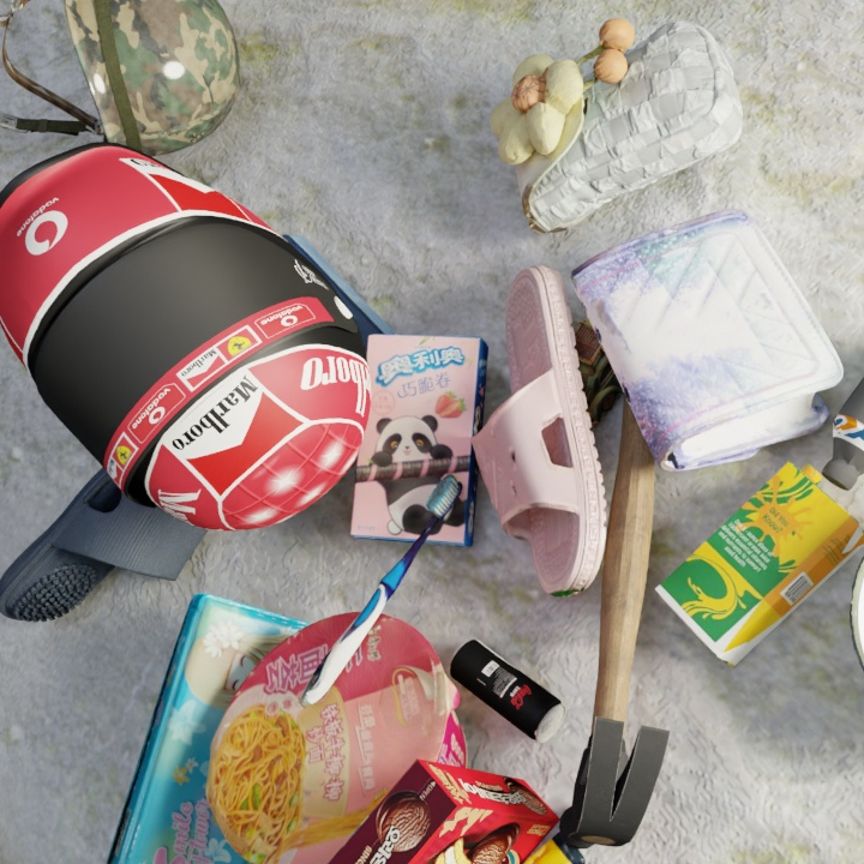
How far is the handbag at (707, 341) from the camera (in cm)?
72.7
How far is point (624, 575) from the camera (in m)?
0.676
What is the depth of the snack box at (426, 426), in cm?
81.5
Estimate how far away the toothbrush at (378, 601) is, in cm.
74.8
